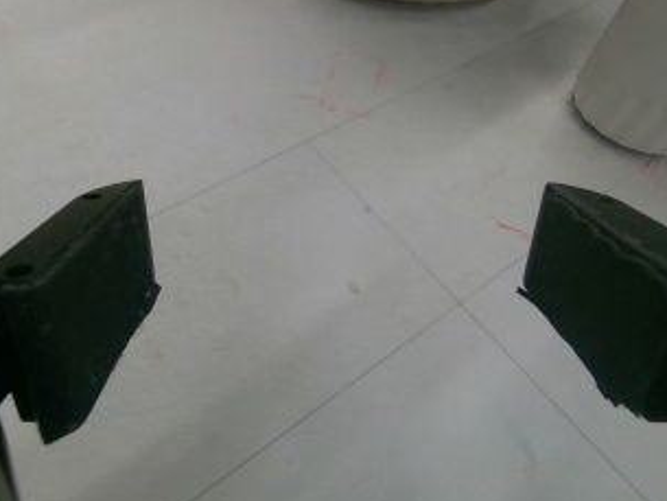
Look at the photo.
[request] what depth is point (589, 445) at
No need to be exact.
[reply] Around 0.15 m.
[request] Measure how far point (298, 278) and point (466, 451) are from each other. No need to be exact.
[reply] Around 0.08 m.
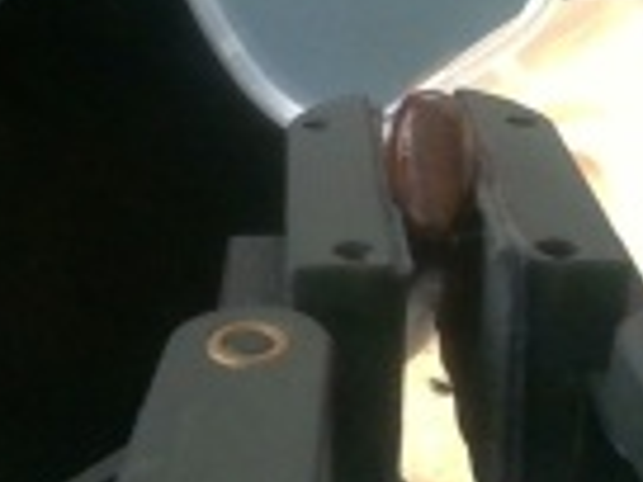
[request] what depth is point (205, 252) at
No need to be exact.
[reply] Around 1.40 m.
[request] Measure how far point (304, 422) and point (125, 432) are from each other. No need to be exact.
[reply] Around 1.29 m.
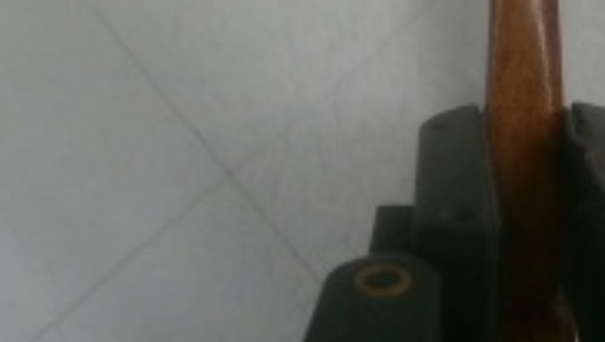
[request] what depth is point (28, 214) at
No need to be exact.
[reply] Around 0.15 m.
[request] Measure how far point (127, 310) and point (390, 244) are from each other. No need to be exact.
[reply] Around 0.07 m.
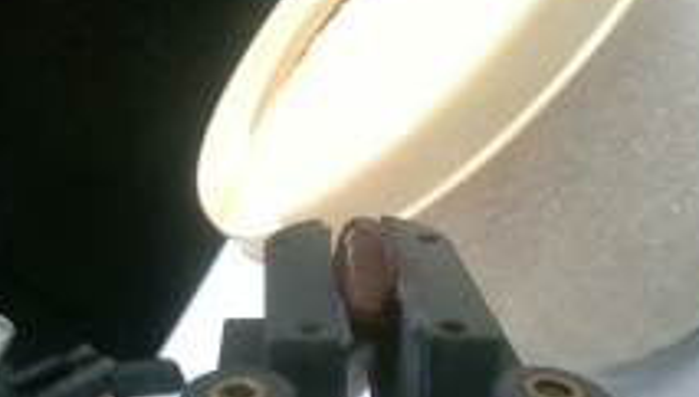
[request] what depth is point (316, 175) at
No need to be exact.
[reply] Around 0.19 m.
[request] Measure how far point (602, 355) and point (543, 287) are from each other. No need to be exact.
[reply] Around 0.05 m.
